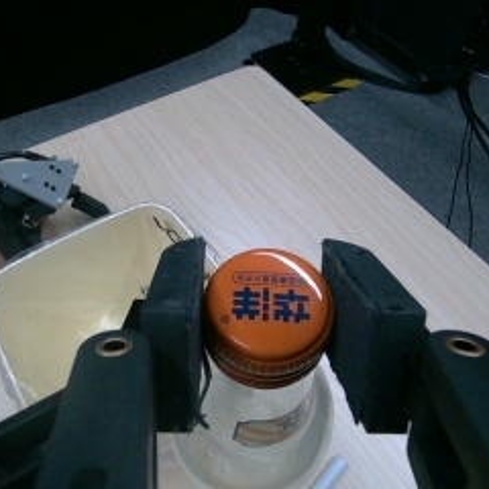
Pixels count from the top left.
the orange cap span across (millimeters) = 24
